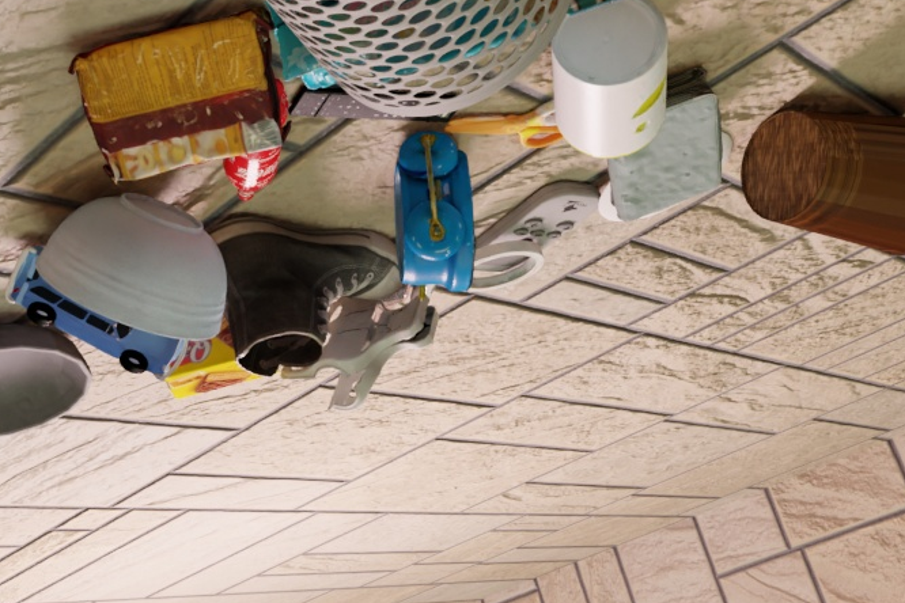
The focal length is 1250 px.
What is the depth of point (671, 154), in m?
1.03
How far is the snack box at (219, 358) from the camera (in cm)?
117.0
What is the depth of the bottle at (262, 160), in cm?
91.6
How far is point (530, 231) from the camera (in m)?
1.19
